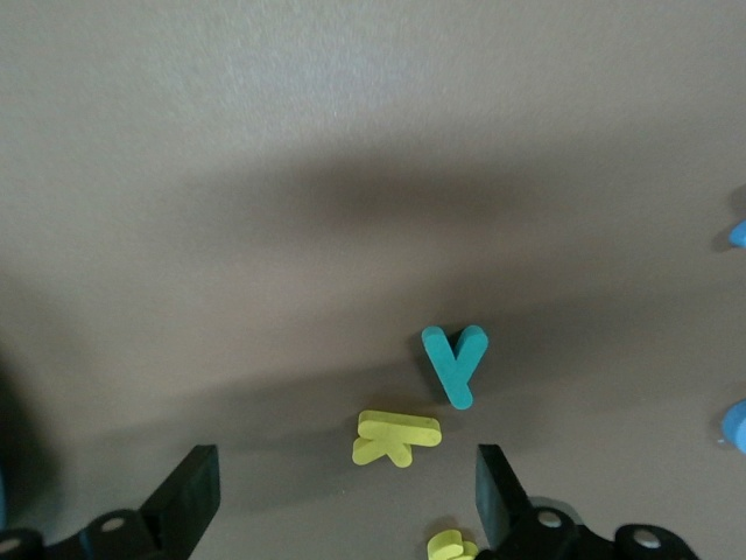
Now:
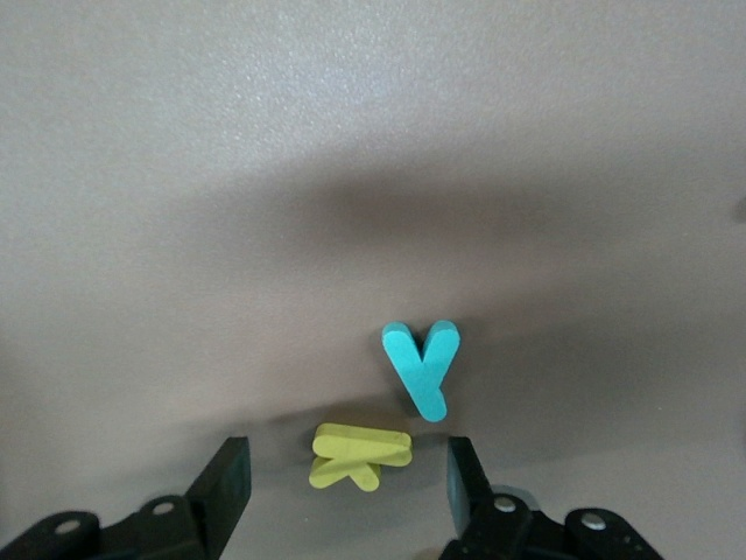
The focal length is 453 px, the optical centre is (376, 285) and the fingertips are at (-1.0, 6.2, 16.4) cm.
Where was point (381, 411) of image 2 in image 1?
[412, 395]
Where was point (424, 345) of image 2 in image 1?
[457, 345]
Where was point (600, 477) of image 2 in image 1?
[614, 463]
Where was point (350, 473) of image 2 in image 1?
[387, 452]
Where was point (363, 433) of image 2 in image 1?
[399, 419]
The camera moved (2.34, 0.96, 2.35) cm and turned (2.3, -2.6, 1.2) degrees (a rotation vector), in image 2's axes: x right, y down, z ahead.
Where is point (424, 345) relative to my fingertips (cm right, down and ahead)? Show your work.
Same point in image 1: (457, 345)
Lens distortion: small
Corrected for the turn = (457, 345) rotated by (-2.3, 2.6, -1.2) degrees = (480, 362)
Disparity in x = 480 - 424 = 56 px
Pixels from centre = 480 - 376 = 104 px
Depth = (focal length · move right - pixels from centre · move ahead) / disparity = (453 · 2.34 - 104 · 2.35) / 56 = (1060.02 - 244.4) / 56 = 815.62 / 56 = 14.6 cm
Right of the camera = (x - centre x) · depth / focal length = (424 - 376) · 14.6 / 453 = 1.5 cm
Down from the camera = (y - centre y) · depth / focal length = (345 - 285) · 14.6 / 453 = 1.9 cm
Offset = (right, down, depth) - fingertips = (1.5, 1.9, 14.6) - (-1.0, 6.2, 16.4) = (2.5, -4.3, -1.8) cm
Between the fingers? no
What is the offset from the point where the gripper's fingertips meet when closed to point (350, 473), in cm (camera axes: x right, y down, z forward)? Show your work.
Same point in image 1: (387, 452)
Lens distortion: small
Corrected for the turn = (387, 452) rotated by (-2.3, 2.6, -1.2) degrees = (412, 473)
Disparity in x = 412 - 350 = 62 px
Pixels from centre = 412 - 376 = 36 px
Depth = (focal length · move right - pixels from centre · move ahead) / disparity = (453 · 2.34 - 36 · 2.35) / 62 = (1060.02 - 84.6) / 62 = 975.42 / 62 = 15.7 cm
Right of the camera = (x - centre x) · depth / focal length = (350 - 376) · 15.7 / 453 = -0.9 cm
Down from the camera = (y - centre y) · depth / focal length = (473 - 285) · 15.7 / 453 = 6.5 cm
Offset = (right, down, depth) - fingertips = (-0.9, 6.5, 15.7) - (-1.0, 6.2, 16.4) = (0.1, 0.3, -0.7) cm
Between the fingers? yes
